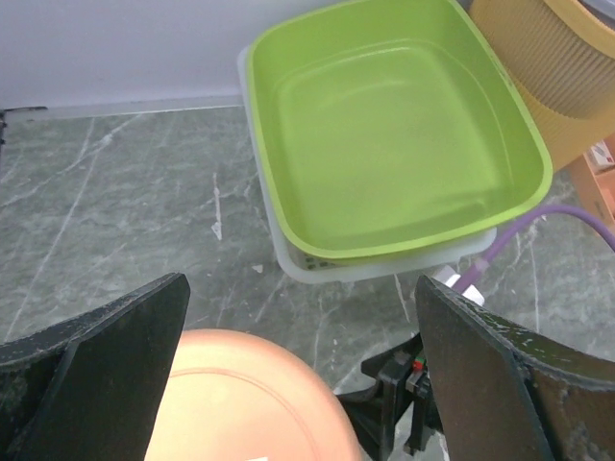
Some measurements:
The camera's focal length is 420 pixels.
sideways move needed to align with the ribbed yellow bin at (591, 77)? right: 10.7 inches
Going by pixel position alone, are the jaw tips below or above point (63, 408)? above
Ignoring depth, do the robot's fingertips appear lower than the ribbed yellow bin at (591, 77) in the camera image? yes
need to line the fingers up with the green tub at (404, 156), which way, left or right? right
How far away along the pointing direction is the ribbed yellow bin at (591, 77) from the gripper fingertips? about 11.6 inches
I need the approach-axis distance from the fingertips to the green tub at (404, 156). about 12.9 inches
